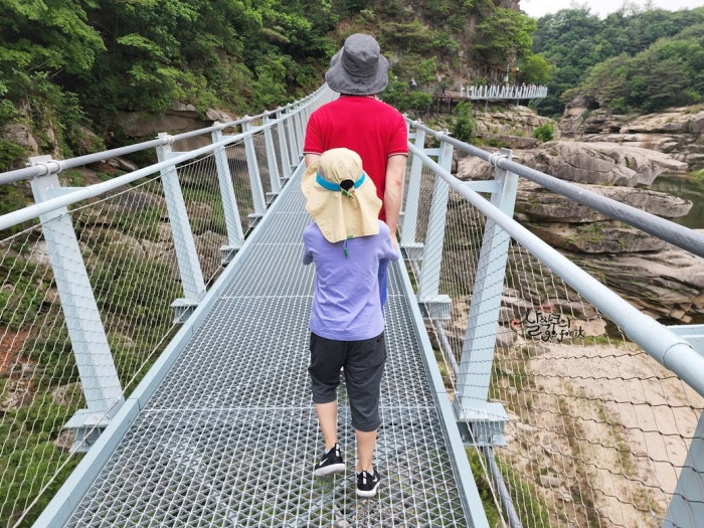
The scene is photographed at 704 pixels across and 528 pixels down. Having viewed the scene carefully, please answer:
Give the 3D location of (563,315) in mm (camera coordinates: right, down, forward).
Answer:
(5918, 1431, 12009)

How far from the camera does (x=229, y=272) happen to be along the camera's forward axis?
3.61 meters

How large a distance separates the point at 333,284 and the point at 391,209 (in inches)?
22.1

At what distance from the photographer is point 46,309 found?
5174mm

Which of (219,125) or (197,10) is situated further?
(197,10)

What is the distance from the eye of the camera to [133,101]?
27.7 ft

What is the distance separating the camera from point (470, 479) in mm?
1705

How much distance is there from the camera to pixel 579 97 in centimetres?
4863

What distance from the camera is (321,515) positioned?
1.64 metres

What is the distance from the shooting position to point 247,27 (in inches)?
524

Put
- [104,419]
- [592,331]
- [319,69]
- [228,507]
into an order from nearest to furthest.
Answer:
1. [228,507]
2. [104,419]
3. [592,331]
4. [319,69]

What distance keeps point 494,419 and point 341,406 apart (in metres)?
0.75

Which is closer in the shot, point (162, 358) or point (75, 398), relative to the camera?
point (162, 358)

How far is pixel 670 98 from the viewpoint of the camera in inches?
1554

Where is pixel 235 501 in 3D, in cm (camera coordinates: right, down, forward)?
(-46, 94, 170)

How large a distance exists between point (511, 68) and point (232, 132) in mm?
30796

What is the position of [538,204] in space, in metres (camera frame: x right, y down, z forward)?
(6.15, -1.96, 14.14)

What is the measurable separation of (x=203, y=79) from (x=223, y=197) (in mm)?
7866

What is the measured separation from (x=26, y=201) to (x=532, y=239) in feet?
21.7

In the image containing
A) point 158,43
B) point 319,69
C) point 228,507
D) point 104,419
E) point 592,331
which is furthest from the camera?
point 319,69

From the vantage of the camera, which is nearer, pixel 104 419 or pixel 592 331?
pixel 104 419

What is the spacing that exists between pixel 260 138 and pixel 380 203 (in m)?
5.22

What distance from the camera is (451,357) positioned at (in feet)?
8.57
